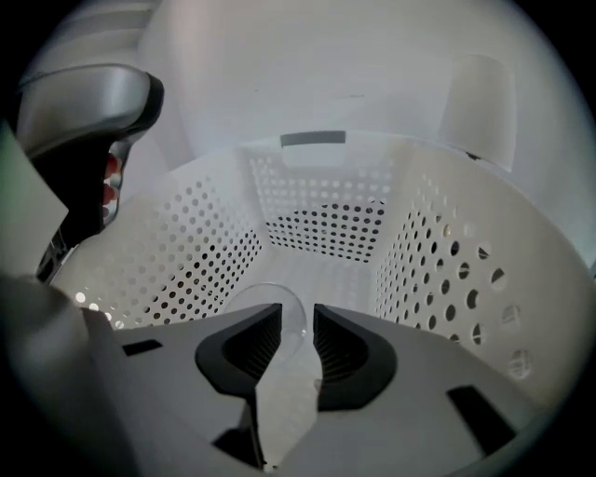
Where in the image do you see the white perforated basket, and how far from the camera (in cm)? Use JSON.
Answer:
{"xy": [183, 262], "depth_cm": 14.2}

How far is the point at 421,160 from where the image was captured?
0.330ft

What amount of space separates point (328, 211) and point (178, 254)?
0.659 ft

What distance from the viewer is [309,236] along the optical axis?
0.236 m

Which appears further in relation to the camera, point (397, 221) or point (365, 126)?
point (365, 126)

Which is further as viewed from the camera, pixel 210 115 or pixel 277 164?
pixel 210 115

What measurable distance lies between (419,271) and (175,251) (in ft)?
0.821

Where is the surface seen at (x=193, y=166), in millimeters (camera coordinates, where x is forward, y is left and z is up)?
(133, 125, 82)

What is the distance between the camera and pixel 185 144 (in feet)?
1.778

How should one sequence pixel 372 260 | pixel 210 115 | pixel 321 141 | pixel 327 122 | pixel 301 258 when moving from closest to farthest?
pixel 321 141 → pixel 372 260 → pixel 301 258 → pixel 327 122 → pixel 210 115

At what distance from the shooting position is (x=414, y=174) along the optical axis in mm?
113

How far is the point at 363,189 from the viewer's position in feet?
0.516

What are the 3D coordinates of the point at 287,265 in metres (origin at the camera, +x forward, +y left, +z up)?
(0.261, 0.022, -0.057)

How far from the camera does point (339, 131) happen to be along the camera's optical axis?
0.130 m

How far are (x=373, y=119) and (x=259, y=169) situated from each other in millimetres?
302

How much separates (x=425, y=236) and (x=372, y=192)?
79 mm

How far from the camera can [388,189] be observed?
14.4cm

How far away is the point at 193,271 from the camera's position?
0.504ft

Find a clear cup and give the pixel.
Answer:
(269, 294)
